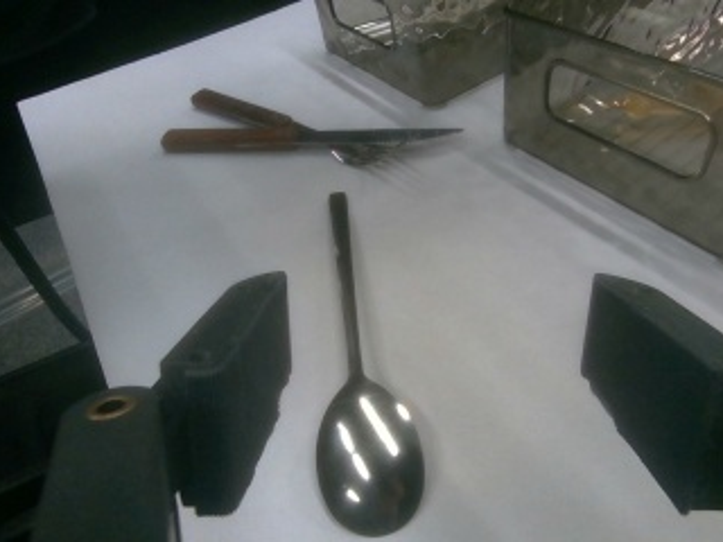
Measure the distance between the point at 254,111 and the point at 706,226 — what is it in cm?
28.2

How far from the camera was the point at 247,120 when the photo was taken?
35.1cm

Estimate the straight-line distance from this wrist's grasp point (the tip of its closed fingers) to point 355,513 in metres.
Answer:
0.09

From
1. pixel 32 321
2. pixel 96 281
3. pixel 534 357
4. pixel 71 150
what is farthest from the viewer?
pixel 32 321

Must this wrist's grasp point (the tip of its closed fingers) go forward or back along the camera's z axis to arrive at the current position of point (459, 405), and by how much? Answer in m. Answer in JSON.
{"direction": "forward", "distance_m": 0.073}

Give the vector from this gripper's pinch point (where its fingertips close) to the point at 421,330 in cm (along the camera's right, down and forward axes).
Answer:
(1.0, 1.9, 9.9)

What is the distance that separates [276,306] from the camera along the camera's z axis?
93 millimetres

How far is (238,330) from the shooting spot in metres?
0.08

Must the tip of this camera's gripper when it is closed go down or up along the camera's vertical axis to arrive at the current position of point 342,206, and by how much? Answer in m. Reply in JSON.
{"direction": "up", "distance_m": 0.042}

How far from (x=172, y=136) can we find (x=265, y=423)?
0.30 metres

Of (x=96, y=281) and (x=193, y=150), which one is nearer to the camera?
(x=96, y=281)

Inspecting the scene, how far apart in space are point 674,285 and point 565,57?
11.2cm

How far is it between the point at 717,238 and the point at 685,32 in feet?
0.71

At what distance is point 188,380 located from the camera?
67 millimetres

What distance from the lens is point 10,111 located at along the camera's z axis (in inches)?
44.33

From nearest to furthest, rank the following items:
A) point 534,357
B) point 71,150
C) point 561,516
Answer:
point 561,516
point 534,357
point 71,150

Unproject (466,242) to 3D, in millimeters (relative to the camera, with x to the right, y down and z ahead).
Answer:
(52, -14, 240)

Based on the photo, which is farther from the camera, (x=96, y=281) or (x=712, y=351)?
(x=96, y=281)

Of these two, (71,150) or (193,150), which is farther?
(71,150)

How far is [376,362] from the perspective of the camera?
20.4 centimetres

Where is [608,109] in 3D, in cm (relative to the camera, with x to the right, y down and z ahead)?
(14.1, -9.2, 26.9)

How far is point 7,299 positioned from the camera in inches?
48.92

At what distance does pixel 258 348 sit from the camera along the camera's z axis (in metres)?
0.08

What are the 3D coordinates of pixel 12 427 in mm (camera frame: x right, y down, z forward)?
(-229, 103, 336)

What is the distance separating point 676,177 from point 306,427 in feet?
0.61

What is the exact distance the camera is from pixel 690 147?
0.25 metres

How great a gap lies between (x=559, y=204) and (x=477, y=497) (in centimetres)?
15.3
